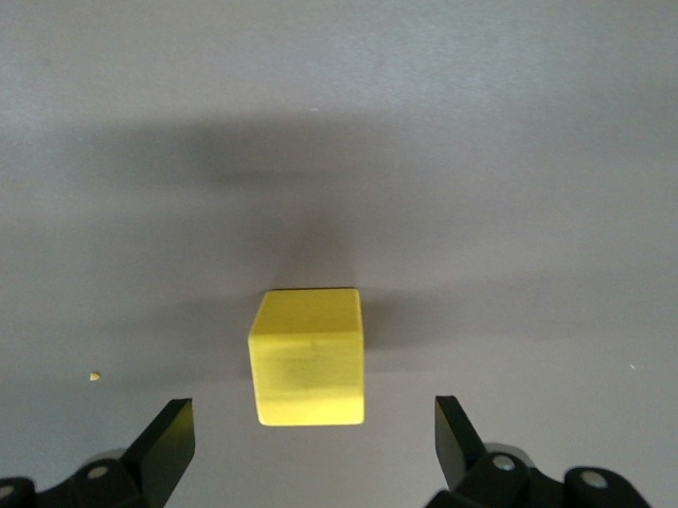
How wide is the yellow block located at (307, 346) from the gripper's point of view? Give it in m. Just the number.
0.048

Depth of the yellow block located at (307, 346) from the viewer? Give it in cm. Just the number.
17.3

